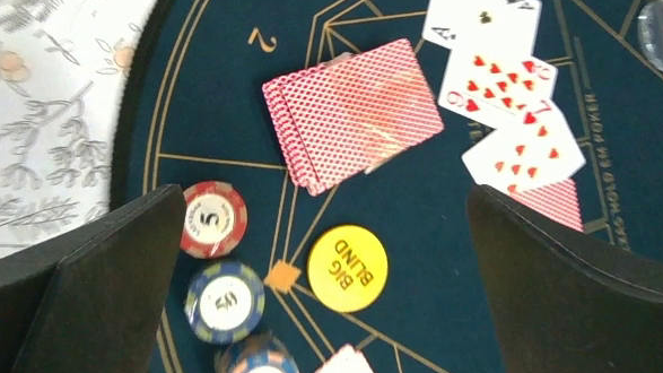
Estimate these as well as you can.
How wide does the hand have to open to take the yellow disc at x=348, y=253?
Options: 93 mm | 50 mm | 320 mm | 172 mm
50 mm
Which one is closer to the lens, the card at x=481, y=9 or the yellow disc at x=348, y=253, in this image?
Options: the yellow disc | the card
the yellow disc
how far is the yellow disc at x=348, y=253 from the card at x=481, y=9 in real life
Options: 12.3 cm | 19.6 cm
19.6 cm
